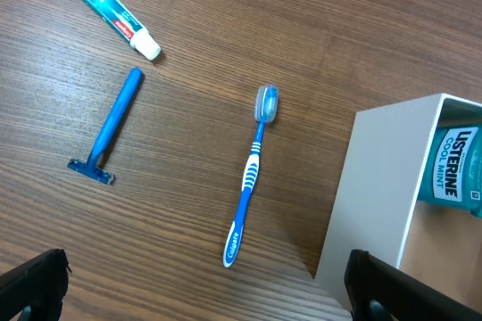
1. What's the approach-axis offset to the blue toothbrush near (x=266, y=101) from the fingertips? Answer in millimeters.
201
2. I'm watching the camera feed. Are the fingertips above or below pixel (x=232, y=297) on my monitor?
Above.
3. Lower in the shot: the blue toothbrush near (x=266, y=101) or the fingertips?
The fingertips.
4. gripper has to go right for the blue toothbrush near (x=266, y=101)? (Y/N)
Y.
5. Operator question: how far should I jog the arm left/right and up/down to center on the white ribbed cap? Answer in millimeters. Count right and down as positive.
-59, -53
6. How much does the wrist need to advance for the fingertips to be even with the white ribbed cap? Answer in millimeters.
215
